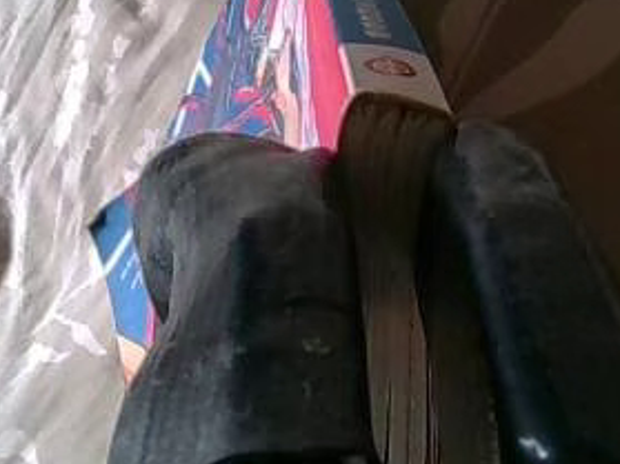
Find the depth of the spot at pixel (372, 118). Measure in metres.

Approximately 0.094 m.

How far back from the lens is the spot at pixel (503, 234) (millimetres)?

Estimated at 69 mm.

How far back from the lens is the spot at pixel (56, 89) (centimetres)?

That's 37.8 cm.

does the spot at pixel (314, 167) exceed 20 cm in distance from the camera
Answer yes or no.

No.

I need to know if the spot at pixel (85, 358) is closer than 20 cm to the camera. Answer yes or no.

No.

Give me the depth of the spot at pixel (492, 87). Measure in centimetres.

Roughly 22.1 cm.

